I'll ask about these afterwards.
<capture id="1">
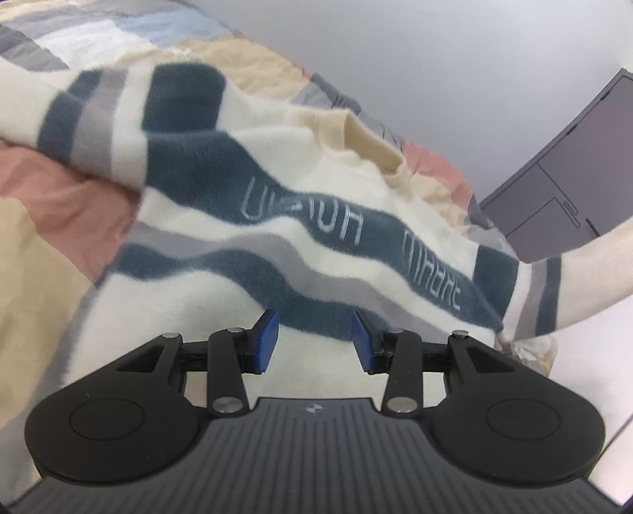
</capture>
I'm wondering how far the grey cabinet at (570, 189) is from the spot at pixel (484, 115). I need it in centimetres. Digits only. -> 65.5
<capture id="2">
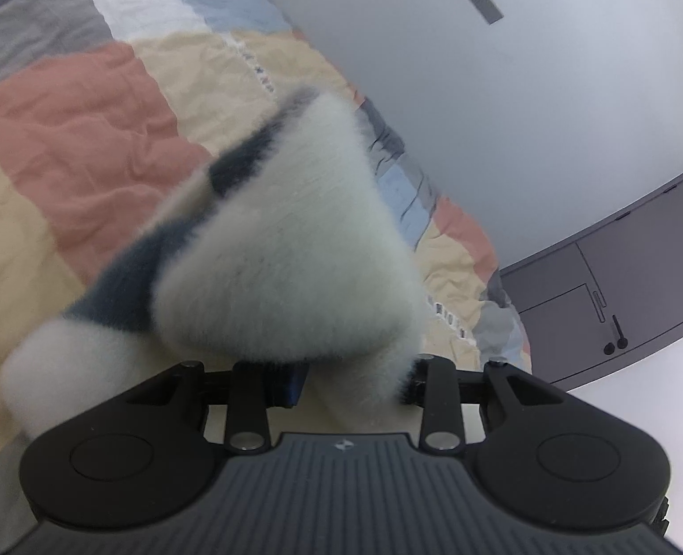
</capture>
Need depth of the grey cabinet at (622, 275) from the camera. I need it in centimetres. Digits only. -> 122.3
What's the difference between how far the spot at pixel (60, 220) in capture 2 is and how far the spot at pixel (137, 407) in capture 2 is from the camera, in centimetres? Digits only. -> 8.1
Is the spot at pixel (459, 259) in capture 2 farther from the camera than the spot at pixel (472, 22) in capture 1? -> no
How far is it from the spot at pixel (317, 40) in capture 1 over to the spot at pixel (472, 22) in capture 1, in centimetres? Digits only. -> 85.9
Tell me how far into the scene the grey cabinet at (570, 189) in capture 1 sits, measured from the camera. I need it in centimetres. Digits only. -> 112.3
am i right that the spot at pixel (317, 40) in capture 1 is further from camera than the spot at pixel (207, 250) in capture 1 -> yes
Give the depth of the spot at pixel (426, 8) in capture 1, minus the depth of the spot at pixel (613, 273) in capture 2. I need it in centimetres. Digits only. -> -20.0
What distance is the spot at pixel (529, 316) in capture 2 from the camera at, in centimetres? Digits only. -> 156.5
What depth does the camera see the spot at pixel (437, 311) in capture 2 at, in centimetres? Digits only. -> 54.5
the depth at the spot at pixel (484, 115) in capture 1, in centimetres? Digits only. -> 140.9
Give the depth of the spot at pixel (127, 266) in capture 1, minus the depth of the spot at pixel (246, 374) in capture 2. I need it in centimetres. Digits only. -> 7.8
